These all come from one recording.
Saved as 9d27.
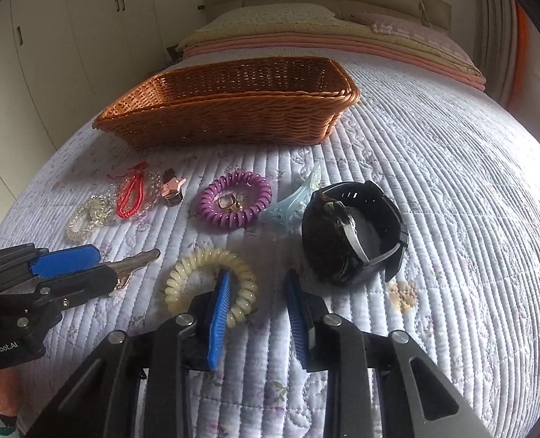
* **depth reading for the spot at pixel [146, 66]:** 1.306m.
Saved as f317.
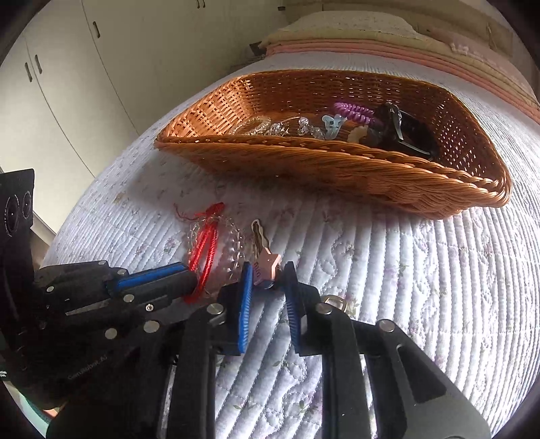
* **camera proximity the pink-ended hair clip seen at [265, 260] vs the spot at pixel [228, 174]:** The pink-ended hair clip seen at [265, 260].
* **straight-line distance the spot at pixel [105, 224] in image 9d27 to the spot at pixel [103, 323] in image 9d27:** 0.094m.
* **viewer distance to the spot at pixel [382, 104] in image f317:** 0.128m.
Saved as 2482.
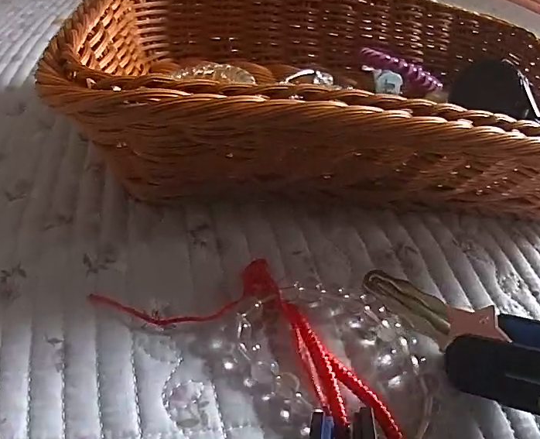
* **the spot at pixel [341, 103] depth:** 0.134m.
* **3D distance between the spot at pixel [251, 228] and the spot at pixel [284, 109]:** 0.062m.
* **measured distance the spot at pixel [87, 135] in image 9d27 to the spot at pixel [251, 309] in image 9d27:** 0.472m.
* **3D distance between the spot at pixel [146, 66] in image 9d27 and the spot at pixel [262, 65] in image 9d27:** 1.709m.
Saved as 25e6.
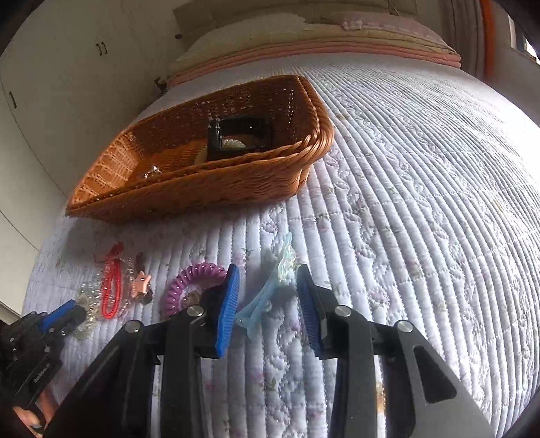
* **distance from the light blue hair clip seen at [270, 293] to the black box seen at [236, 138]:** 0.152m.
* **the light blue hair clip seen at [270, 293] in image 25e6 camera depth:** 0.126m.
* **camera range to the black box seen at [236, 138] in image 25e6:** 0.202m.
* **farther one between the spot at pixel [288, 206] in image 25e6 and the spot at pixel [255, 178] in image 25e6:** The spot at pixel [288, 206] in image 25e6.
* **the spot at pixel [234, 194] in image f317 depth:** 0.183m.
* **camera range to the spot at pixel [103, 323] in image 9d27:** 0.110m.
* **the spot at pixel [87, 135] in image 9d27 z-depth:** 0.330m.
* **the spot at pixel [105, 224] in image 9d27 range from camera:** 0.166m.
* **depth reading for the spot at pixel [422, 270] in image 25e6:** 0.112m.
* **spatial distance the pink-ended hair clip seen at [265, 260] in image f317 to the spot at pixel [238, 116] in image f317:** 0.202m.
